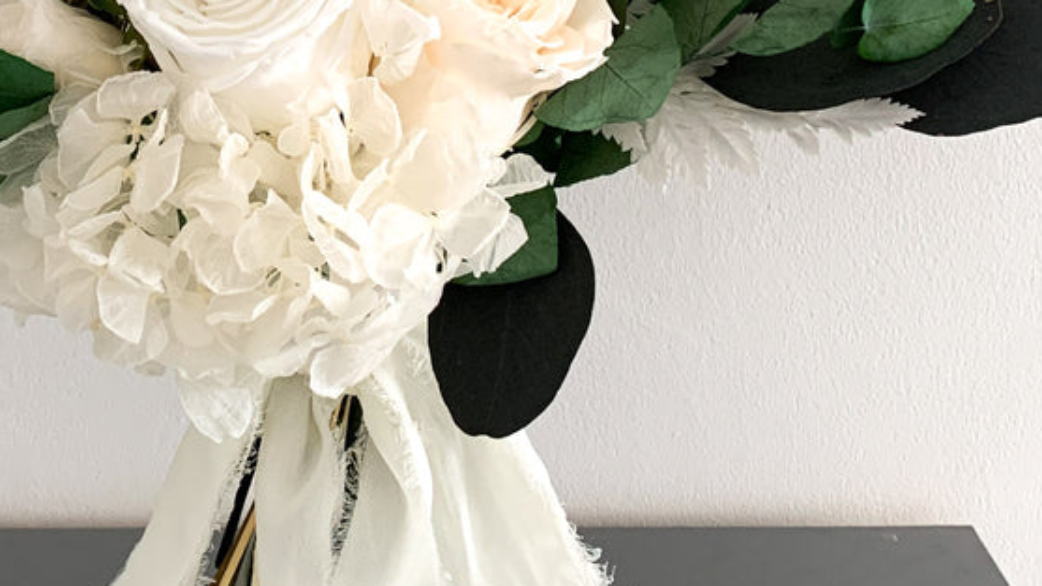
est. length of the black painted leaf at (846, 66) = 7.1 centimetres.
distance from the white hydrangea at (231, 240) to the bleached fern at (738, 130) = 15.8 centimetres.
